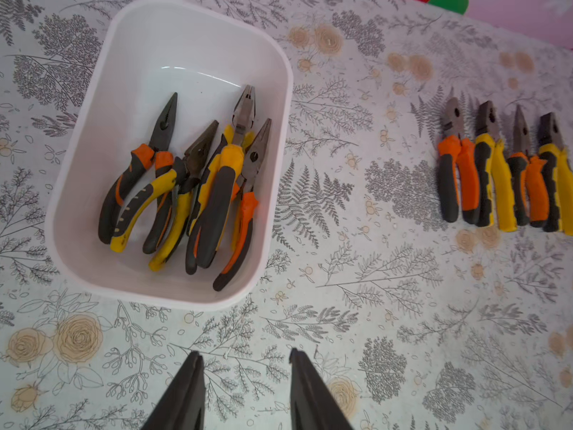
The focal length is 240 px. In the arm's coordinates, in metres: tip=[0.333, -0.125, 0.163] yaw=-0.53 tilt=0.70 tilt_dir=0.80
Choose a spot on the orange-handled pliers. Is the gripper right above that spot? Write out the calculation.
Orange-handled pliers: pixel (254, 158)
Where the gripper would land: (225, 310)
Offset right in the image ~ 0.023 m
Offset up in the image ~ 0.136 m
Image right, in the arm's axes = (cos(yaw), sin(yaw)) = (cos(-0.53), sin(-0.53)) = (0.863, -0.506)
Image up, in the arm's axes = (-sin(yaw), cos(yaw)) = (0.506, 0.863)
Move = offset right * image right + offset up * image up = 0.023 * (0.863, -0.506) + 0.136 * (0.506, 0.863) = (0.089, 0.106) m
Target = tip + move = (0.333, -0.125) + (0.089, 0.106) = (0.422, -0.019) m
Length of the move = sqrt(0.089**2 + 0.106**2) = 0.138 m
Lined up (within 0.02 m)? 0.138 >= 0.02, so no
